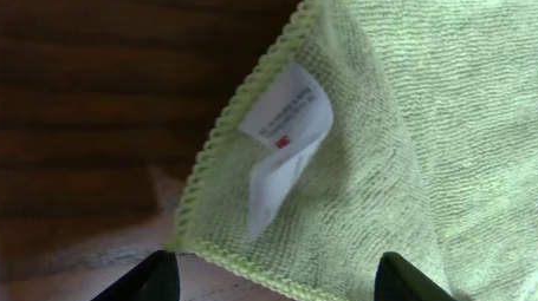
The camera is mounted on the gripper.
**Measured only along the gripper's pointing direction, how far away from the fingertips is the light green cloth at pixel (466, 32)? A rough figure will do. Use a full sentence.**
The forward distance from the fingertips along the gripper's axis to the light green cloth is 8 cm.

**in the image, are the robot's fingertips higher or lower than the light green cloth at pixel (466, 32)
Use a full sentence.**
The robot's fingertips are lower in the image.

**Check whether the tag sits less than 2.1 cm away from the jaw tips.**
no

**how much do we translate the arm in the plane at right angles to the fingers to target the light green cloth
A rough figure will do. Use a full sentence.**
To center the light green cloth on the tool axis, the gripper moves 8 cm right and 4 cm up.

